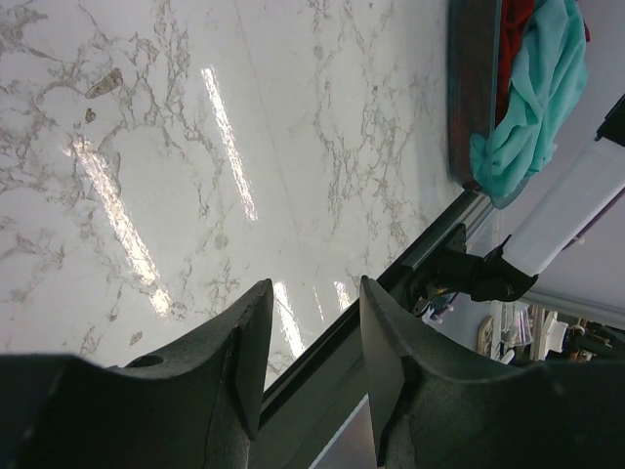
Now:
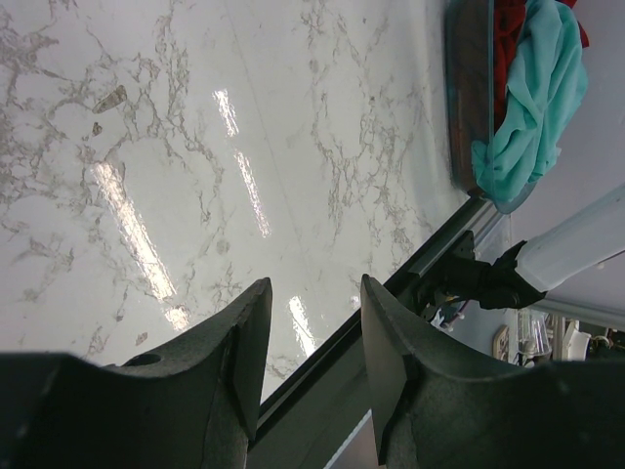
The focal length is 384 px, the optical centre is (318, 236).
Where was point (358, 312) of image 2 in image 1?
[355, 307]
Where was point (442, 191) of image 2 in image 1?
[439, 183]
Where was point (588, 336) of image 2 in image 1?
[565, 326]
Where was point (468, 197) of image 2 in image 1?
[462, 190]
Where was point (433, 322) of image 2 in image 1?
[424, 315]
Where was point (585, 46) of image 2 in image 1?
[587, 41]
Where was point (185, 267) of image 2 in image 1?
[181, 263]
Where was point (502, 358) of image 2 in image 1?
[486, 348]
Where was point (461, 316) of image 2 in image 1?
[450, 308]
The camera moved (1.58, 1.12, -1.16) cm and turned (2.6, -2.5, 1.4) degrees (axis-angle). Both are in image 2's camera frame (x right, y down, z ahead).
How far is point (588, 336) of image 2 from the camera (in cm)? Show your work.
In image 1: (565, 326)
Lens distortion: small
Without the rotation = (565, 326) rotated by (-2.6, 2.5, -1.4) degrees = (595, 341)
Parallax in x = 595 - 588 = 7 px, too small to triangulate
Depth ~ 138.1 cm
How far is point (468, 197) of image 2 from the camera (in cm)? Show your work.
In image 1: (462, 190)
Lens distortion: small
Without the rotation = (462, 190) rotated by (-2.6, 2.5, -1.4) degrees = (480, 203)
Parallax in x = 480 - 468 = 12 px
Pixels from centre = 480 - 318 = 162 px
Depth = (focal length * move right - pixels from centre * move ahead) / parallax = (384 * 1.58 - 162 * (-1.16)) / 12 = (606.72 - (-187.92)) / 12 = 794.64 / 12 = 66.2 cm
